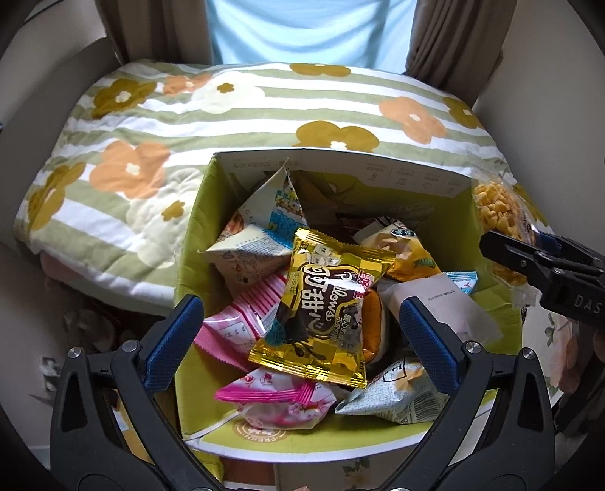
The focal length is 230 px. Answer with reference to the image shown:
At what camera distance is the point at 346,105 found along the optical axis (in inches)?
31.33

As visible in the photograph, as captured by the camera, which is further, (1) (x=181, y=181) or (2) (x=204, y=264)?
(1) (x=181, y=181)

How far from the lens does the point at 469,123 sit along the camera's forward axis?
854 millimetres

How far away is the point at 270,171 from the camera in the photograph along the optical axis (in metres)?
0.240

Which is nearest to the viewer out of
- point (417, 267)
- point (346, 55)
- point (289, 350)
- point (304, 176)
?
point (289, 350)

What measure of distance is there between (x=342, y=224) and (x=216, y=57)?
4.274 ft

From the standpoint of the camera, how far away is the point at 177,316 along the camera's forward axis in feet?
0.276

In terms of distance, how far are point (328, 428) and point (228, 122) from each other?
0.835 metres

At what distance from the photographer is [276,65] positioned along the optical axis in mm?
888

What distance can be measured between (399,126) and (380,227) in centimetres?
71.5

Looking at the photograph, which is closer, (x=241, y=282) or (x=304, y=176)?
(x=241, y=282)

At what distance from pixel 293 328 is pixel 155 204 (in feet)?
1.816

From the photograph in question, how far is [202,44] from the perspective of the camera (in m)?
0.832

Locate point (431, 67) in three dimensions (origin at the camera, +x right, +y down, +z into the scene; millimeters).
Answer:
(768, -980, 958)

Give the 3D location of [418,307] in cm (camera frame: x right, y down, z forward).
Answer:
(5.3, 3.5, 9.3)

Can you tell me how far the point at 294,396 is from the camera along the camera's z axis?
0.149 metres

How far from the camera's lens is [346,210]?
0.966ft
